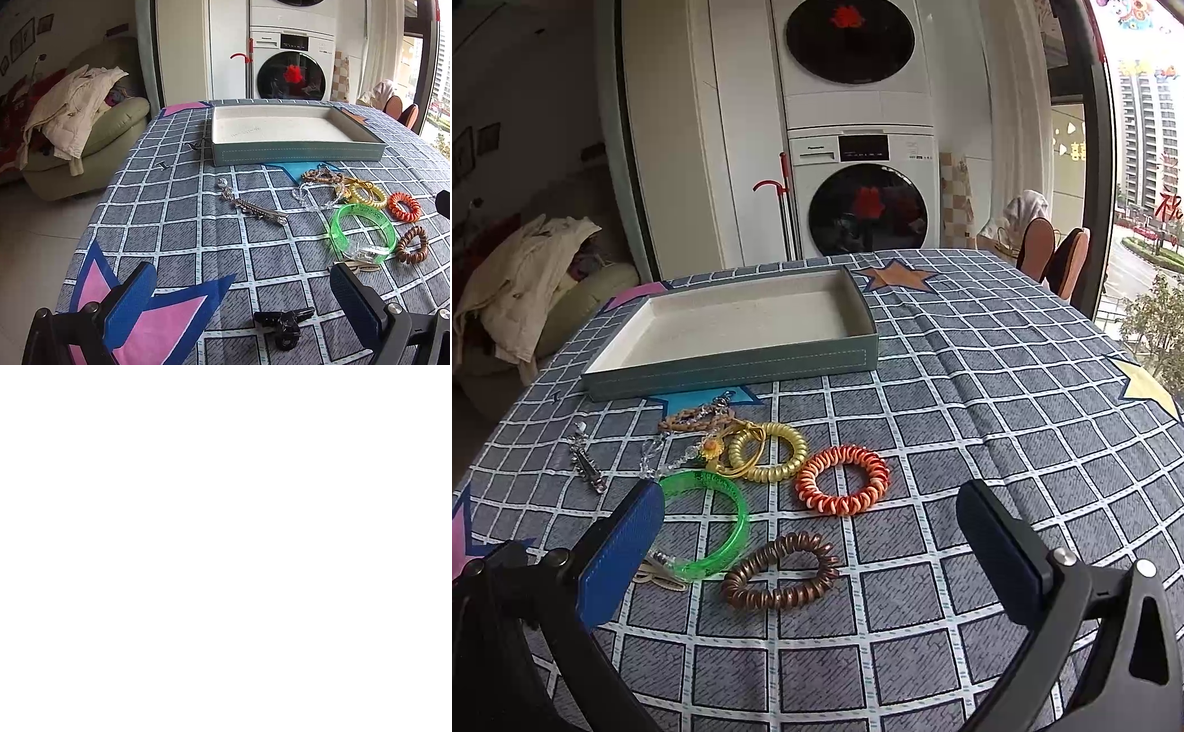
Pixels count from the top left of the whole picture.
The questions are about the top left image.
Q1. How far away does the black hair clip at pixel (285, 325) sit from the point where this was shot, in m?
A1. 0.107

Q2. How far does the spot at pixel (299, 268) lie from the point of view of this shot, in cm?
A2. 15.8

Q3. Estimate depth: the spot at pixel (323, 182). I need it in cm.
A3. 25.0

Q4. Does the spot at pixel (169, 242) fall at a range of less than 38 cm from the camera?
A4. yes

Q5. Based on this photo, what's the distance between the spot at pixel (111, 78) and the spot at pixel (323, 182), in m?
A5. 1.249

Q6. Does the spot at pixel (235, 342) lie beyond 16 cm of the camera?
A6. no

